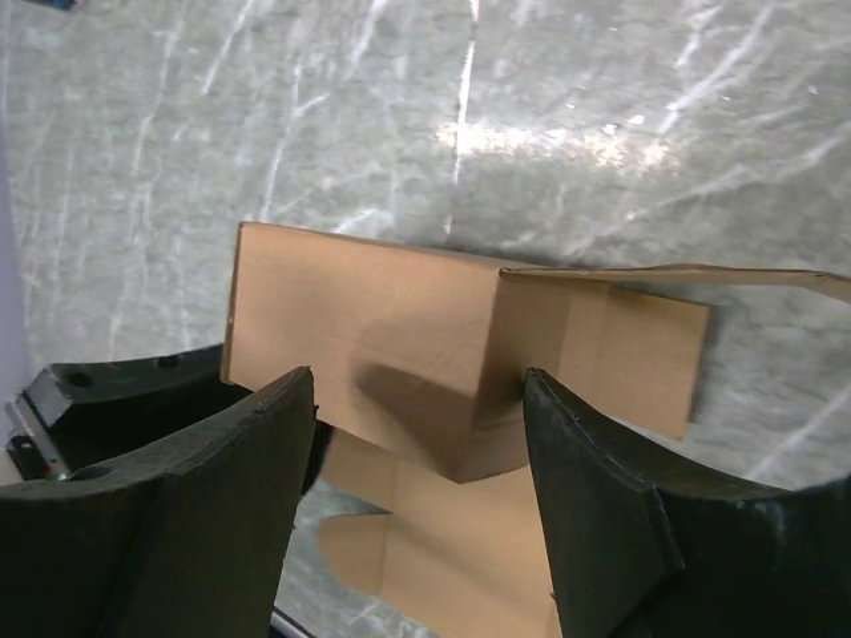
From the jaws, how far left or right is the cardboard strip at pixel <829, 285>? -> 142 millimetres to the right
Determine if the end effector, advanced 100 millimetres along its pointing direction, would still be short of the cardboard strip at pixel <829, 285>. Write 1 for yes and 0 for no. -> 0
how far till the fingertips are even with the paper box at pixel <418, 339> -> About 9 millimetres
